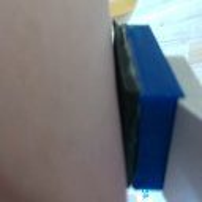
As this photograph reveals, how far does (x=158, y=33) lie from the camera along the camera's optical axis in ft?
1.220

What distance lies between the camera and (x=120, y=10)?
30.6 centimetres

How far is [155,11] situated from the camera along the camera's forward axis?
1.165 ft

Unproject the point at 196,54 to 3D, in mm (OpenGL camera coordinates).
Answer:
(188, 68, -389)

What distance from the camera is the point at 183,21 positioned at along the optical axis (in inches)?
14.26

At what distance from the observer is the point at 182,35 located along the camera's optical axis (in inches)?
14.69

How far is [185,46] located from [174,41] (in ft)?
0.078

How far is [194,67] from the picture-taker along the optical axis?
0.400 m

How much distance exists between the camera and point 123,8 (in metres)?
0.305

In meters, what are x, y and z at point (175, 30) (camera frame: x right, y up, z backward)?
(0.140, 0.098, -0.369)

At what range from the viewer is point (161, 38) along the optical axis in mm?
376

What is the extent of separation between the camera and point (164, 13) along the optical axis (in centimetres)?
35.7

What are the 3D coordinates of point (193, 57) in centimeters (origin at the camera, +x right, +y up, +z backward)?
(18.3, 6.4, -39.2)
